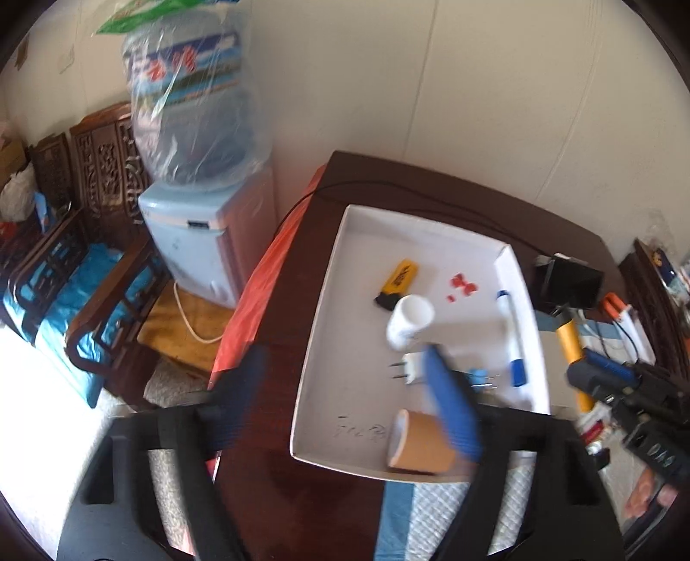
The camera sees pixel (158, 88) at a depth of 26.3 cm.
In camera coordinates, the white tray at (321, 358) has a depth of 24.9 cm.
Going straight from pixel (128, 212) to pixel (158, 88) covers 58.4 cm.
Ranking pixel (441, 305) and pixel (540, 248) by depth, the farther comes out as pixel (540, 248).
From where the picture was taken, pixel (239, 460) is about 18.0 cm away.
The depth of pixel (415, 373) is 22.5 cm.
